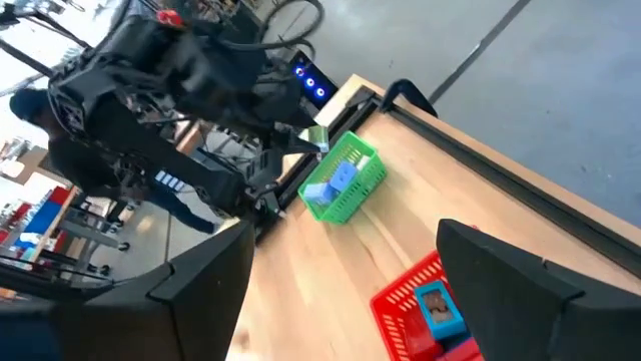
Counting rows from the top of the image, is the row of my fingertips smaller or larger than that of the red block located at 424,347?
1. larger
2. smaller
2. smaller
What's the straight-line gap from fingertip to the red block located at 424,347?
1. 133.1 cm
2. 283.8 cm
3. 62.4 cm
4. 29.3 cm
4. 29.3 cm
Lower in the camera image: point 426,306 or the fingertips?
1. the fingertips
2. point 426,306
2. point 426,306
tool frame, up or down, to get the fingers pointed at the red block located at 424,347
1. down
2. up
1. down
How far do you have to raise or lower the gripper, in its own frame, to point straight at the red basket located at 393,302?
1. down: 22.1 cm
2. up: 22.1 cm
1. down: 22.1 cm
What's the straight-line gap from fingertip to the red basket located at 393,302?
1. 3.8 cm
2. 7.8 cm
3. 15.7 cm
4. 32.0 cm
4. 32.0 cm
